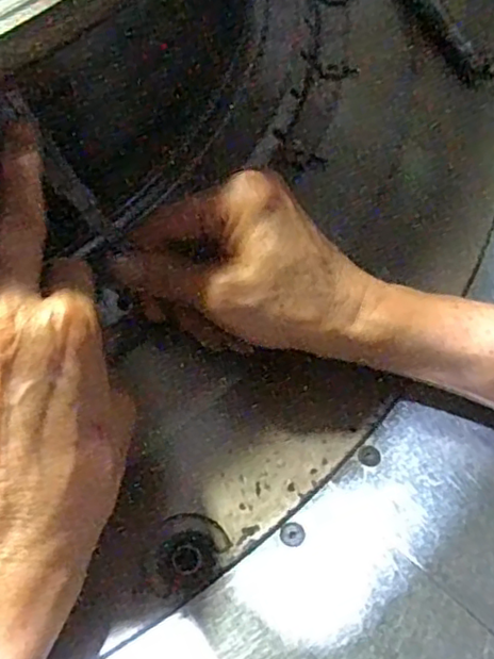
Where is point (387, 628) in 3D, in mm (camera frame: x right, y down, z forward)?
(59, 126, 294)

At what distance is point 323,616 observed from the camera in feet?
0.971

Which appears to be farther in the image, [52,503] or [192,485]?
[192,485]

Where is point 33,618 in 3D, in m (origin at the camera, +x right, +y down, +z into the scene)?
(-0.074, 0.100, 0.237)

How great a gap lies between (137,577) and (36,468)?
86 mm

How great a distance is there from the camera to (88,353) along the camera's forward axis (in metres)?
0.266

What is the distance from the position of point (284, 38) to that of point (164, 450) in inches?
12.88

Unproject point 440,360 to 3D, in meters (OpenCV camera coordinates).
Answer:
(0.087, 0.014, 0.312)

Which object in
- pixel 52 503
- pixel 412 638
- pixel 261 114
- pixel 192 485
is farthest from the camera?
pixel 261 114

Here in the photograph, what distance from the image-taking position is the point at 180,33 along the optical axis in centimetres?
48.5

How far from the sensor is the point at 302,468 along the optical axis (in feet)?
1.085

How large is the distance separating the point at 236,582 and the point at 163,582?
32 millimetres

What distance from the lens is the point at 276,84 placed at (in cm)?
47.7

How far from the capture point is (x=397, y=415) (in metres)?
0.345

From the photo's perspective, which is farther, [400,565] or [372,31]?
[372,31]

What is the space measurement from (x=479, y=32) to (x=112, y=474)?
1.326 ft

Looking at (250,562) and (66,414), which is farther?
(250,562)

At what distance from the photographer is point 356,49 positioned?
0.497 meters

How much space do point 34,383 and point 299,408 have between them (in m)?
0.143

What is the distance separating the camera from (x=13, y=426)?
0.250m

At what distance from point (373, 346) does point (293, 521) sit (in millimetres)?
88

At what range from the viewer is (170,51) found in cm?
48.0

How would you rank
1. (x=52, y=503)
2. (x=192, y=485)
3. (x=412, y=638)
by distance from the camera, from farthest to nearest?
(x=192, y=485) > (x=412, y=638) > (x=52, y=503)
